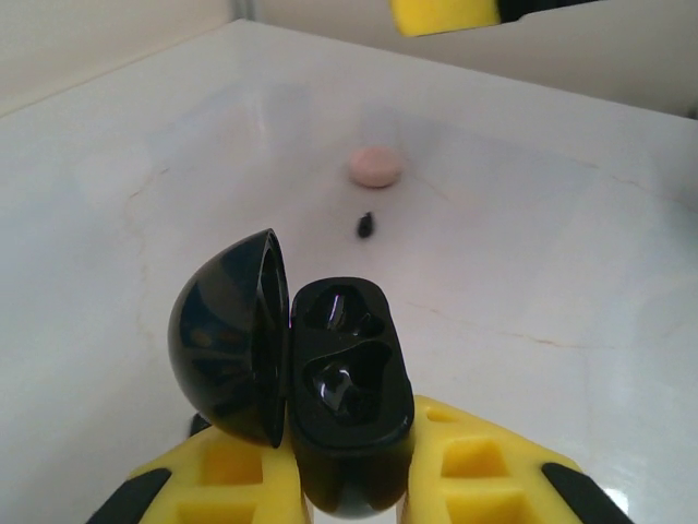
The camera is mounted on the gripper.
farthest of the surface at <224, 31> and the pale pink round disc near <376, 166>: the surface at <224, 31>
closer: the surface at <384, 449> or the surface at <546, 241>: the surface at <384, 449>
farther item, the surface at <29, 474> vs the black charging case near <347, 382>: the surface at <29, 474>
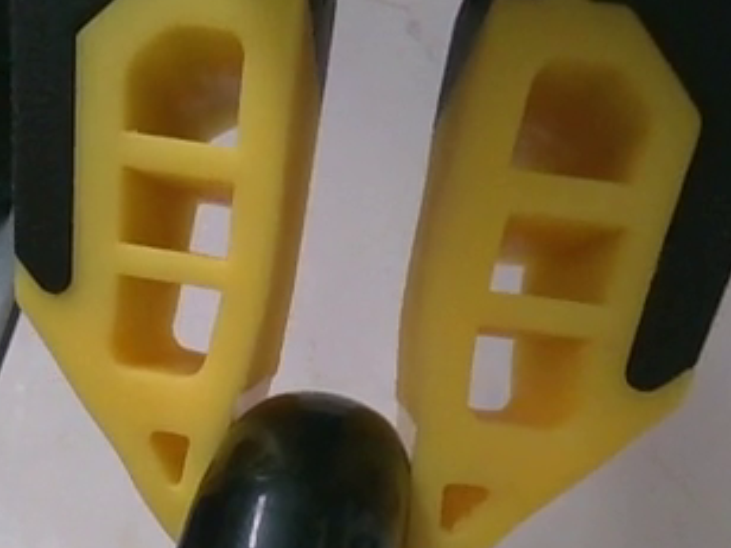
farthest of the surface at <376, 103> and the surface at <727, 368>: the surface at <376, 103>
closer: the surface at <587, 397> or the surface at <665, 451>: the surface at <587, 397>
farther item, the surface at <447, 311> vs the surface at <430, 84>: the surface at <430, 84>
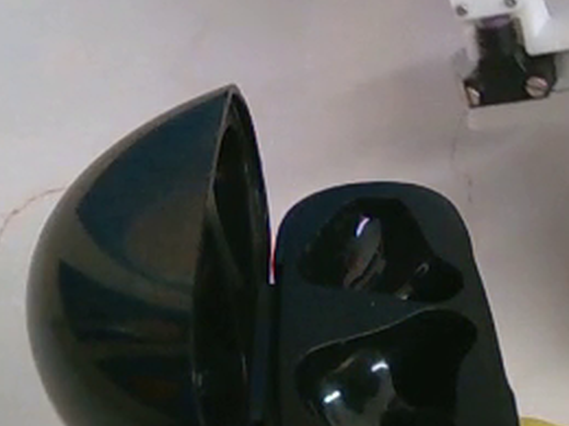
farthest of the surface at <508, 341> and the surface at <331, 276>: the surface at <508, 341>
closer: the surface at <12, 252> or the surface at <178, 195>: the surface at <178, 195>
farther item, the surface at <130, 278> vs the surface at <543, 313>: the surface at <543, 313>
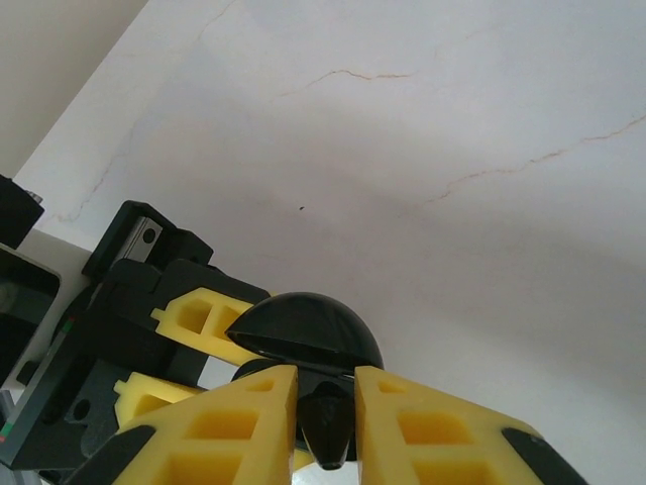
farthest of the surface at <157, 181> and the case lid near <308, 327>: the surface at <157, 181>
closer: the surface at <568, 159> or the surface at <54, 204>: the surface at <568, 159>
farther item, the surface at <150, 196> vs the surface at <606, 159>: the surface at <150, 196>
